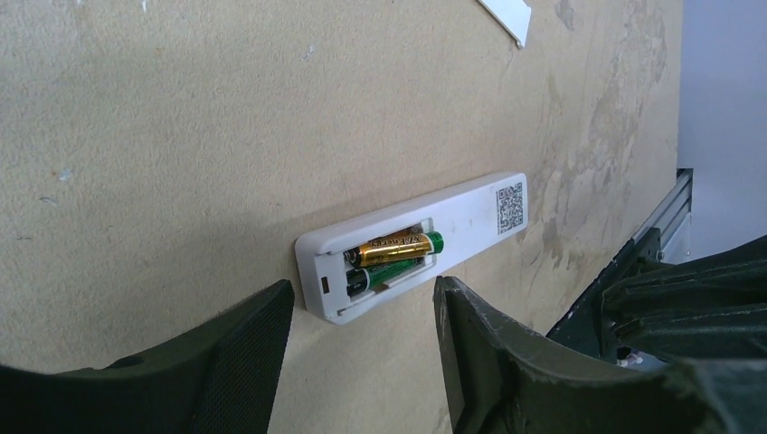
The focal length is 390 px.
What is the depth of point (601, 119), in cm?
35.6
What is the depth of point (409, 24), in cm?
18.5
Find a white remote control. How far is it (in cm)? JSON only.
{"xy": [470, 212], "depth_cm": 19.8}
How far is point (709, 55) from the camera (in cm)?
53.7
